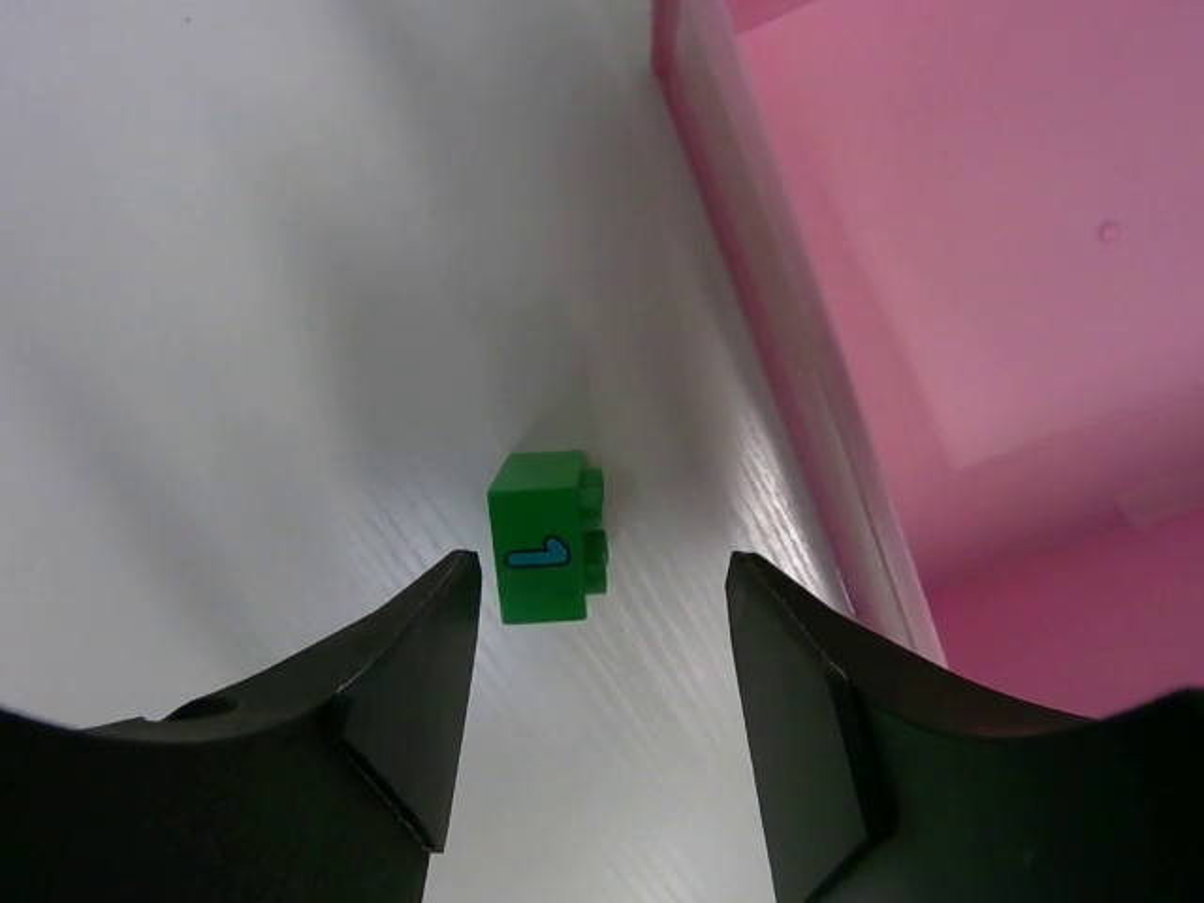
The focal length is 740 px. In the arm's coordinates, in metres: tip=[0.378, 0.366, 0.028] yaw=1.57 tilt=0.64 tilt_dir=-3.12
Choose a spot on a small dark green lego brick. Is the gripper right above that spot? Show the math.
Small dark green lego brick: pixel (546, 493)
Spot straight below the gripper: (604, 535)
Offset right in the image ≈ -0.012 m
Offset up in the image ≈ 0.012 m
Image right, in the arm's axes = (cos(yaw), sin(yaw)) = (cos(1.57), sin(1.57)) = (0.001, 1.000)
Image up, in the arm's axes = (-sin(yaw), cos(yaw)) = (-1.000, 0.001)
Move = offset right × image right + offset up × image up = -0.012 × (0.001, 1.000) + 0.012 × (-1.000, 0.001) = (-0.012, -0.012) m
Goal = tip + move = (0.378, 0.366) + (-0.012, -0.012) = (0.366, 0.354) m
Distance to move = √((-0.012)² + (-0.012)²) = 0.017 m
Lined up (within 0.02 m)? 0.017 < 0.02, so yes
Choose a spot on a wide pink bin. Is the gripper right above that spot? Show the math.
Wide pink bin: pixel (954, 189)
Spot straight below the gripper: (604, 535)
Offset right in the image ≈ 0.080 m
Offset up in the image ≈ 0.077 m
Image right, in the arm's axes = (cos(yaw), sin(yaw)) = (cos(1.57), sin(1.57)) = (0.001, 1.000)
Image up, in the arm's axes = (-sin(yaw), cos(yaw)) = (-1.000, 0.001)
Move = offset right × image right + offset up × image up = 0.080 × (0.001, 1.000) + 0.077 × (-1.000, 0.001) = (-0.077, 0.080) m
Goal = tip + move = (0.378, 0.366) + (-0.077, 0.080) = (0.301, 0.446) m
Distance to move = √((-0.077)² + 0.080²) = 0.111 m
Lined up (within 0.02 m)? 0.111 ≥ 0.02, so no
